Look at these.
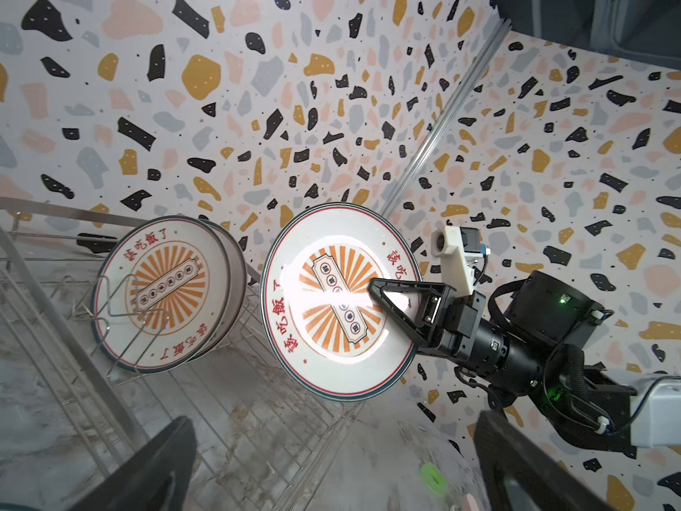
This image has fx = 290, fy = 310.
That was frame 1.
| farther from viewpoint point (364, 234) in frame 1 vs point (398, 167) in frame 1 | Point (398, 167) in frame 1 |
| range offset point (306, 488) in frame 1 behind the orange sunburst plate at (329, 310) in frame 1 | 5.4 centimeters |
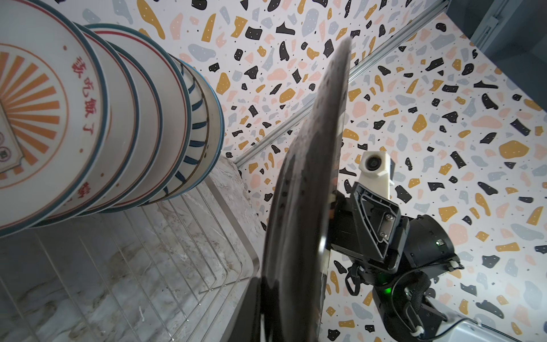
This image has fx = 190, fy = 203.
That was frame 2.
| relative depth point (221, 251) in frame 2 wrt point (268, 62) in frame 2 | -11.4 centimeters |
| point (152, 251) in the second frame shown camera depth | 30.5 centimeters |
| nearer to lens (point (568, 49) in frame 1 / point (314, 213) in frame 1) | Point (314, 213) in frame 1 |
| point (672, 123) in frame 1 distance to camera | 66.8 centimeters |
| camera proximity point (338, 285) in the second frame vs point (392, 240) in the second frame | Point (392, 240) in the second frame |
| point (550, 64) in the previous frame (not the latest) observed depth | 81.3 centimeters |
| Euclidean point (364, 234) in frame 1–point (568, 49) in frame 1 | 90.0 centimeters |
